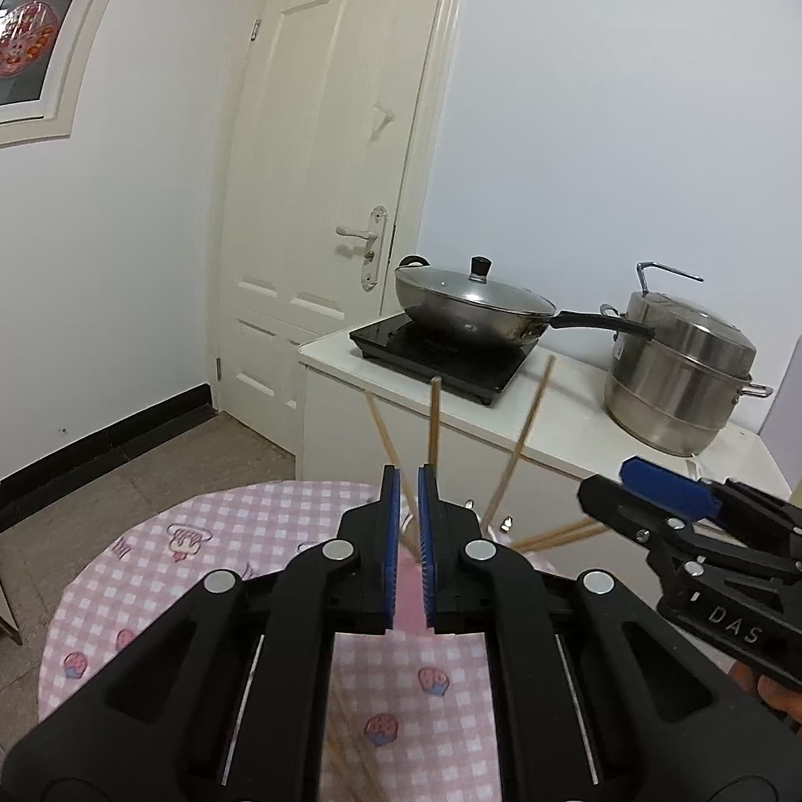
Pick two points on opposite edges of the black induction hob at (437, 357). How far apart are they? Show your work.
Real size ≈ 28.0 cm
Opposite edges: (350, 337), (514, 375)
Size in the image = √((514 - 350)² + (375 - 337)²) = 168 px
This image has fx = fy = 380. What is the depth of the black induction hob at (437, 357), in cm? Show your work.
Distance = focal length × real size / size in the image = 380 × 28.0 / 168 = 63.3 cm
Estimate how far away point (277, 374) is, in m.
1.427
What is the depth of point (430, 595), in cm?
6.9
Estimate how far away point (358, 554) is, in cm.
7.6
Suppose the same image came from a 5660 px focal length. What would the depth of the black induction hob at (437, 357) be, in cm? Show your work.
Distance = focal length × real size / size in the image = 5660 × 28.0 / 168 = 943.3 cm
